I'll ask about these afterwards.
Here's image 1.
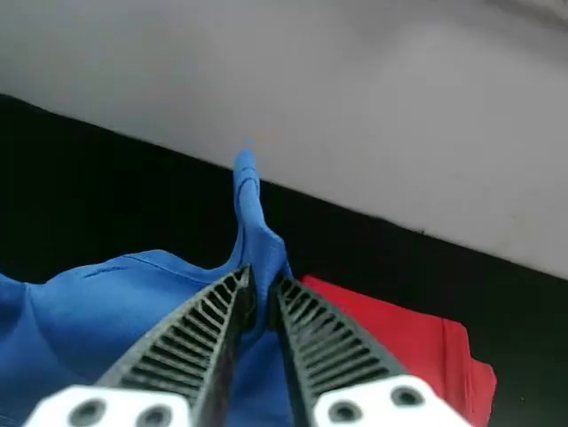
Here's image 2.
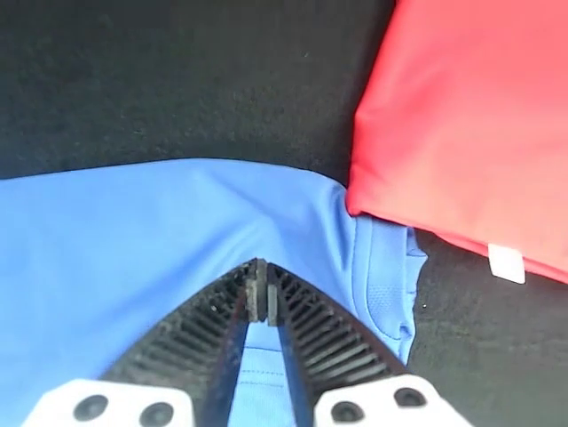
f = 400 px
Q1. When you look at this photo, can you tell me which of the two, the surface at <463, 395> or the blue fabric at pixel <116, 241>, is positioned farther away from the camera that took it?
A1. the surface at <463, 395>

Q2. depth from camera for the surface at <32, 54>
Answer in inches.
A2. about 8.0 inches

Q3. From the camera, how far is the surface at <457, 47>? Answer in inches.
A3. about 7.6 inches

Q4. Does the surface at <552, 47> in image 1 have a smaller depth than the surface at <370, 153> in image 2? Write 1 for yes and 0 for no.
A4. 0

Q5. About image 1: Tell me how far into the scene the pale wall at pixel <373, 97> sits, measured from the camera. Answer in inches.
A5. about 13.6 inches

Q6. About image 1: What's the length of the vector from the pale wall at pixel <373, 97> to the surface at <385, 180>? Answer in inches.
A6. about 3.9 inches

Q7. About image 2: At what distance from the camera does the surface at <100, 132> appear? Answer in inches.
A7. about 8.3 inches

